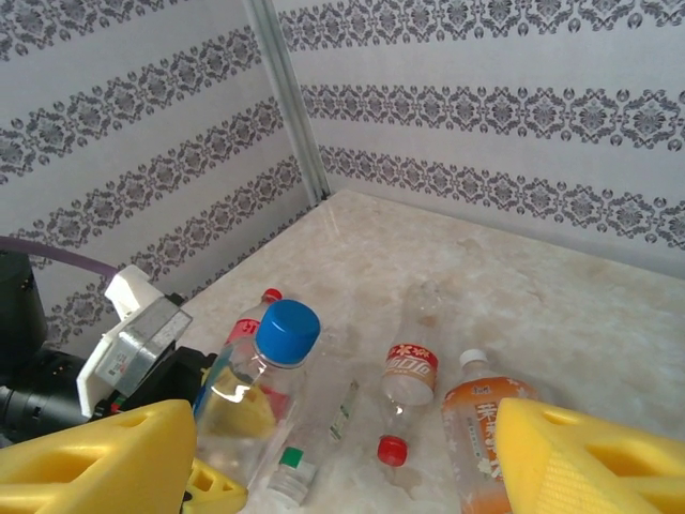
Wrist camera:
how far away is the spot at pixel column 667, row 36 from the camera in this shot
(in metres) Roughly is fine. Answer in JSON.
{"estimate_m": 0.43}
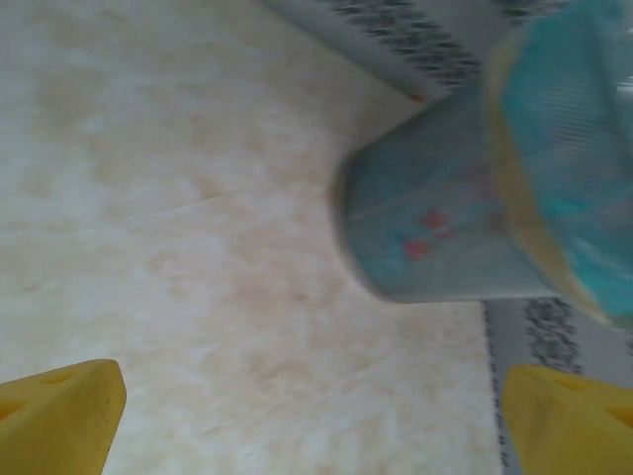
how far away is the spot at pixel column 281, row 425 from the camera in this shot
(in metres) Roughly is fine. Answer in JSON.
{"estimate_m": 0.36}
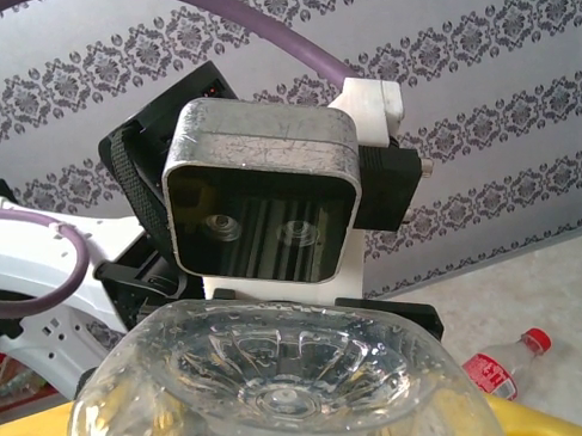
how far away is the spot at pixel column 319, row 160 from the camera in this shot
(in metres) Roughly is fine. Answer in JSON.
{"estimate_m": 0.10}
